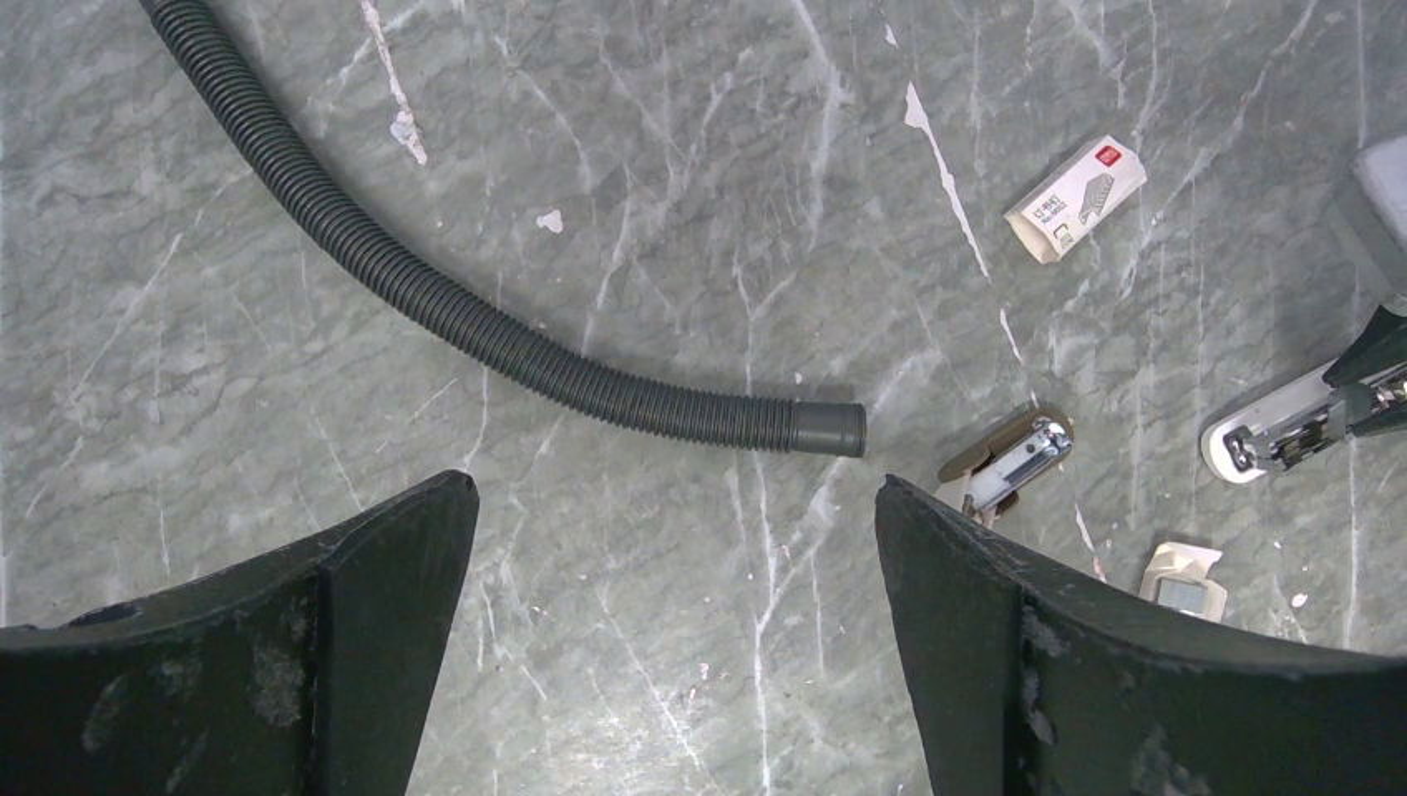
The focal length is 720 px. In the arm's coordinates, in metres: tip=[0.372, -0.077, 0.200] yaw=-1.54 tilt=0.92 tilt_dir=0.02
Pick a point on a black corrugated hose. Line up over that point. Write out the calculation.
Black corrugated hose: at (740, 422)
Where the gripper would land: (686, 453)
Error right in the image: about 0.024 m
Error up in the image: about 0.015 m
Image right, in the arm's axes = (cos(yaw), sin(yaw)) = (cos(-1.54), sin(-1.54)) = (0.031, -1.000)
Image up, in the arm's axes = (-sin(yaw), cos(yaw)) = (1.000, 0.031)
Move = error right * image right + error up * image up = 0.024 * (0.031, -1.000) + 0.015 * (1.000, 0.031) = (0.016, -0.024) m
Goal = tip + move = (0.372, -0.077) + (0.016, -0.024) = (0.388, -0.101) m
Distance to move = sqrt(0.016^2 + (-0.024)^2) = 0.029 m
Lined up to begin with (within 0.02 m)? 0.029 >= 0.02, so no
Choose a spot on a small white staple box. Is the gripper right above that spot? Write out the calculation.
Small white staple box: at (1100, 174)
Where the gripper would land: (686, 453)
Error right in the image: about 0.183 m
Error up in the image: about 0.126 m
Image right, in the arm's axes = (cos(yaw), sin(yaw)) = (cos(-1.54), sin(-1.54)) = (0.031, -1.000)
Image up, in the arm's axes = (-sin(yaw), cos(yaw)) = (1.000, 0.031)
Move = error right * image right + error up * image up = 0.183 * (0.031, -1.000) + 0.126 * (1.000, 0.031) = (0.132, -0.179) m
Goal = tip + move = (0.372, -0.077) + (0.132, -0.179) = (0.504, -0.256) m
Distance to move = sqrt(0.132^2 + (-0.179)^2) = 0.222 m
Lined up (within 0.02 m)? 0.222 >= 0.02, so no
